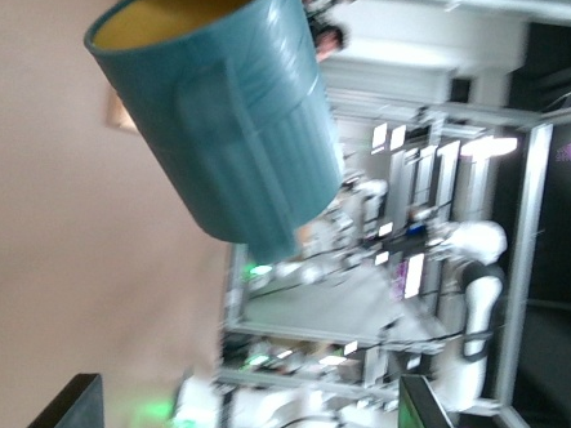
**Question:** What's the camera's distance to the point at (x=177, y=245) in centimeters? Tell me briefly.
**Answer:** Roughly 116.3 centimetres.

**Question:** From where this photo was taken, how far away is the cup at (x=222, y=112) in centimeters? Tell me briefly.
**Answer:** Depth: 16.7 centimetres.

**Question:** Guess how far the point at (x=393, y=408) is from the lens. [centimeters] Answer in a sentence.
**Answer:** The camera is 159.4 centimetres from the point at (x=393, y=408).

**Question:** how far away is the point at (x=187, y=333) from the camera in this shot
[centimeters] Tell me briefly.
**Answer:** 140.2 centimetres or so.

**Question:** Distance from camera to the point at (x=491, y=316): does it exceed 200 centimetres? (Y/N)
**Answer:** N.

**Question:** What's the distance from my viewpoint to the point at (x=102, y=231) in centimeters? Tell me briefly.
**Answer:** Looks like 69.1 centimetres.

